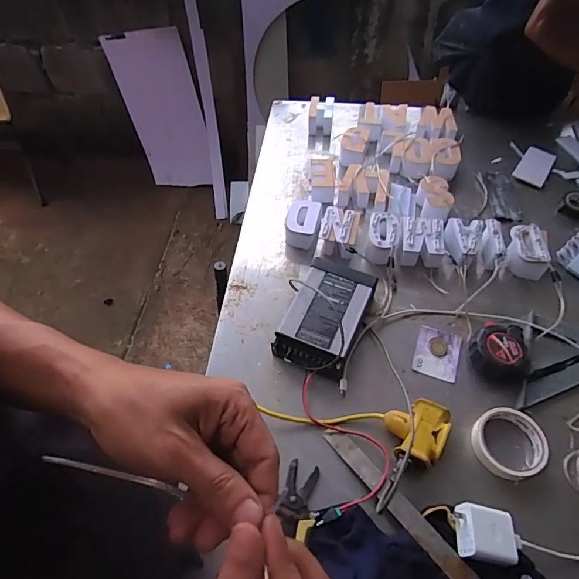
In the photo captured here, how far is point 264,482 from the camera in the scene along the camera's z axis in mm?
241

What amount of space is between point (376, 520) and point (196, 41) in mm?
1715

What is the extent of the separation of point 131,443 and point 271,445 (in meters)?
0.08

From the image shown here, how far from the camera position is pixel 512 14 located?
0.94 metres

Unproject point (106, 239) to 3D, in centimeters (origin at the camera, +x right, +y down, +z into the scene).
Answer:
(-84.0, -23.1, 198.0)

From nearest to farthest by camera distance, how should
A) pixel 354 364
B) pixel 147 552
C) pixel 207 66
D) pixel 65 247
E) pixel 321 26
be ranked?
pixel 147 552
pixel 354 364
pixel 321 26
pixel 207 66
pixel 65 247

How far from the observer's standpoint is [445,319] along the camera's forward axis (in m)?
0.72

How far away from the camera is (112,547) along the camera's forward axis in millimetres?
279

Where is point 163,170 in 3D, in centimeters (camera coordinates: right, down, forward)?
(-59.2, -55.9, 201.6)

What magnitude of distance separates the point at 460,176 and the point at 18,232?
6.252 ft

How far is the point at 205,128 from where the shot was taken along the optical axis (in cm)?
187.5

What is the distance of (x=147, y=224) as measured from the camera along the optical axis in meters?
2.02

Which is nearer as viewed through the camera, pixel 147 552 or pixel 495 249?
pixel 147 552

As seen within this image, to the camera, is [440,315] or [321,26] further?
[321,26]

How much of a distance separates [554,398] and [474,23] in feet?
2.83

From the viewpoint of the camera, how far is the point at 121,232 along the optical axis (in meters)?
2.01

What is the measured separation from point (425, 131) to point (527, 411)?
641mm

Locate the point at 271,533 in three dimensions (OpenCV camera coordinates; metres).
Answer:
(-0.009, 0.125, 0.220)

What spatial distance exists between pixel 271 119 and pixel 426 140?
38.1 cm

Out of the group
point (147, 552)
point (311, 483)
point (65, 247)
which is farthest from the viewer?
point (65, 247)

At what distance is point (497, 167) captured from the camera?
0.94 metres

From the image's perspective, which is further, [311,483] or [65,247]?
[65,247]

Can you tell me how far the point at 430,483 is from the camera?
0.56 metres
